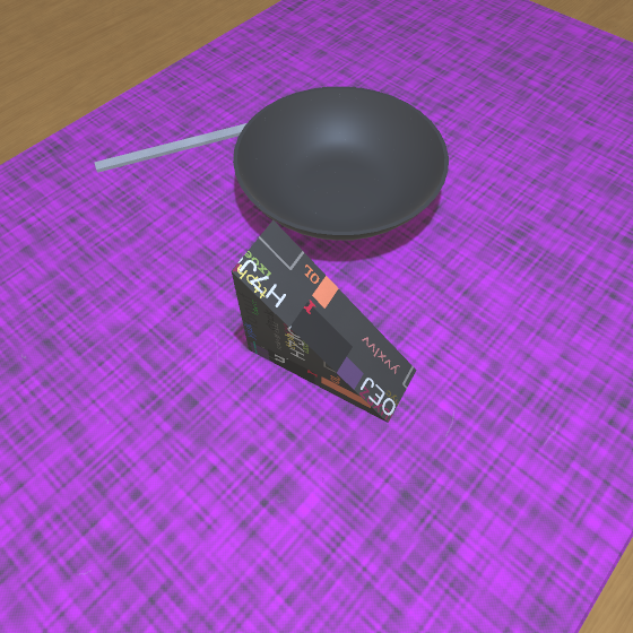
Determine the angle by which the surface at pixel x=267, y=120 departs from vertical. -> ~28 degrees
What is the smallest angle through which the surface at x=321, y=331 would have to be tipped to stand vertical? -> ~50 degrees
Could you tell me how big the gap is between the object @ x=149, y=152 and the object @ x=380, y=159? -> ~0.04 m
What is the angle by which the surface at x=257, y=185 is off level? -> ~50 degrees
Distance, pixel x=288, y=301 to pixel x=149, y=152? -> ~0.24 m
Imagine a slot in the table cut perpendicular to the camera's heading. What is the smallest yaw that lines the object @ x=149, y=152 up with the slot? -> ~21 degrees
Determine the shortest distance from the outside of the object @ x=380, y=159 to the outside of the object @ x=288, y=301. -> ~0.04 m
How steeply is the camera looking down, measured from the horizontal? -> ~58 degrees
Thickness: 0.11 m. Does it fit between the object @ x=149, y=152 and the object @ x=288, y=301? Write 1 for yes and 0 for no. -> 1
